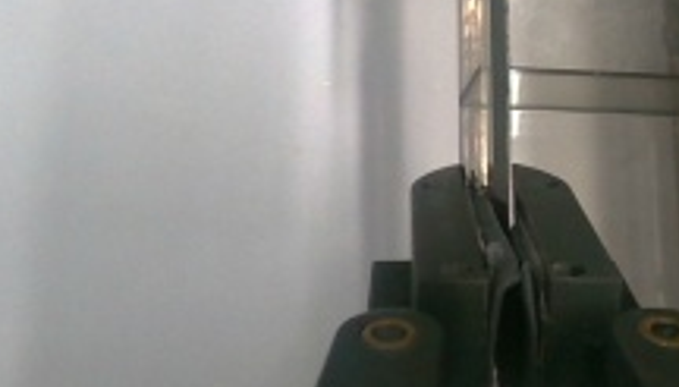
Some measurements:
The camera is separated from the spot at pixel (403, 136) by 159 millimeters.
The depth of the spot at pixel (205, 177) is 157 millimeters.
The camera sees the spot at pixel (674, 212) at a depth of 151 millimeters.
The real-world distance between the spot at pixel (83, 51) and the spot at pixel (315, 338) is approximately 82 millimeters.
In camera coordinates, the spot at pixel (83, 51) has a depth of 160 millimeters.
